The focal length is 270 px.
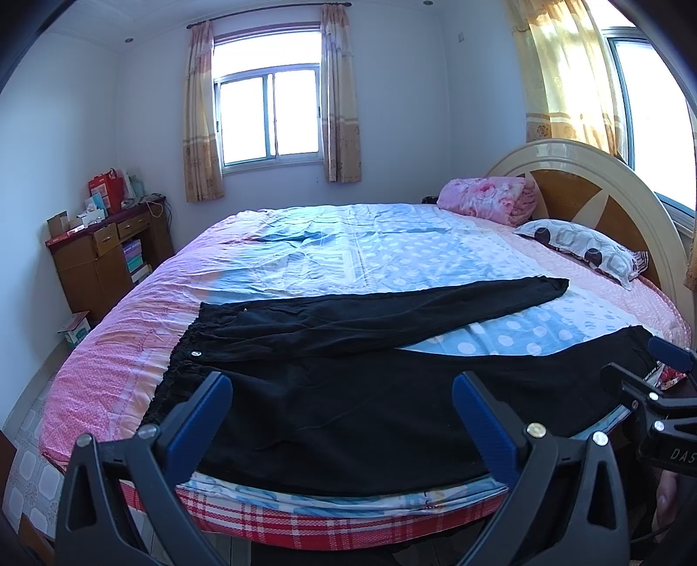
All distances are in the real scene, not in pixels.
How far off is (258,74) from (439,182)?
2034 millimetres

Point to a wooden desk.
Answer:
(104, 257)

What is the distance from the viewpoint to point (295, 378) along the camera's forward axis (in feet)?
1.13

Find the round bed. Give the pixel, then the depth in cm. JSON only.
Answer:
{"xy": [348, 243], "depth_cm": 86.9}

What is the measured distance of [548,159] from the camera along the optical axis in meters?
1.02

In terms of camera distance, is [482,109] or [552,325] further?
[482,109]

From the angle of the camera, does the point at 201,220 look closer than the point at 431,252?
No

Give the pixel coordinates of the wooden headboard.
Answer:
[600, 186]

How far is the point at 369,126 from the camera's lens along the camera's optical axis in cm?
202.2

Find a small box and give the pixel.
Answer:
(76, 330)

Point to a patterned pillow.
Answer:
(584, 252)

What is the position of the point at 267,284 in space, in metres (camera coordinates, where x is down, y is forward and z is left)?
(-0.032, 0.625, 0.175)

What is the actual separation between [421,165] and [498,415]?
2590 mm

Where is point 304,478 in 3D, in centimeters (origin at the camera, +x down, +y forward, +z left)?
(19.1, 23.2, 3.8)

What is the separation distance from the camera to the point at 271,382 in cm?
33.7

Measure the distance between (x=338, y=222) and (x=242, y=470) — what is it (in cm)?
103.8

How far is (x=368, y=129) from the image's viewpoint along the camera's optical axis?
2031 mm

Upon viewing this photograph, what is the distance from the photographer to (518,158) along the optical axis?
1.28 m

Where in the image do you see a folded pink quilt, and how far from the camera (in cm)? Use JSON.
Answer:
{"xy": [486, 198], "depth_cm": 119.9}

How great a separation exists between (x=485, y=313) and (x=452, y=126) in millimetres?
2390

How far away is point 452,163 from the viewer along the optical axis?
2177 mm

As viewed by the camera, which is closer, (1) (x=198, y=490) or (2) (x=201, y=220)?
(1) (x=198, y=490)

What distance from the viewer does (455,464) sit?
23.7 centimetres
